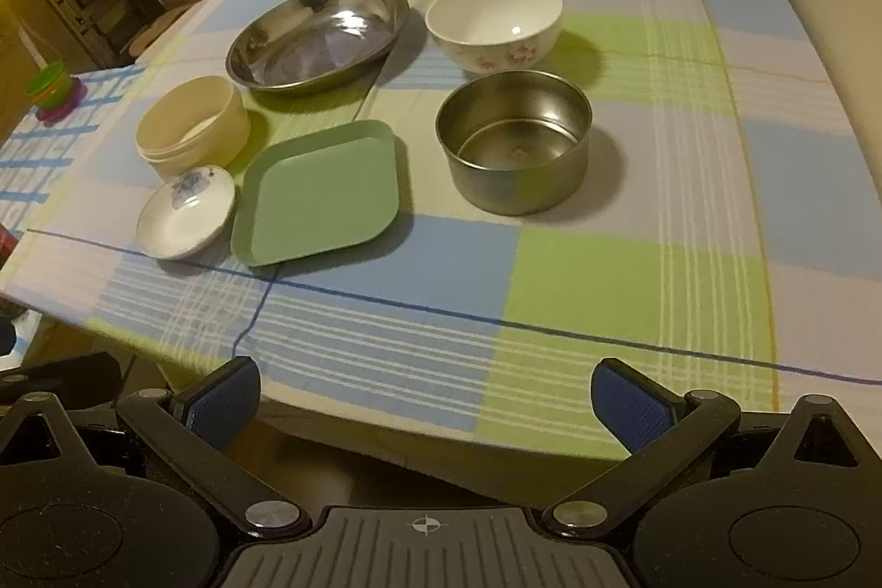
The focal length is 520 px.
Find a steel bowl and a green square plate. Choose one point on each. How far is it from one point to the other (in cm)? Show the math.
Steel bowl: pixel (514, 132), depth ≈ 41.5 cm
Green square plate: pixel (315, 193), depth ≈ 43.0 cm
Offset in the image plane ≈ 17.1 cm
Depth offset = 43.0 - 41.5 = 1.5 cm
Total distance = sqrt(offset in the image plane^2 + depth offset^2) = sqrt(17.1^2 + 1.5^2) = 17.2 cm
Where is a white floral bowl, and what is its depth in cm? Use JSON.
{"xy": [490, 25], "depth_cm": 48.0}
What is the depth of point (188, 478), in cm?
6.1
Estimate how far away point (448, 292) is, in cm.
34.6
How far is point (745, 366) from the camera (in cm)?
26.3
